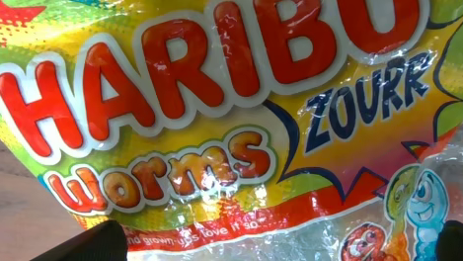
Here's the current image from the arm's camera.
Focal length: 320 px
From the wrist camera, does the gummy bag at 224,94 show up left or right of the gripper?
Confirmed: left.
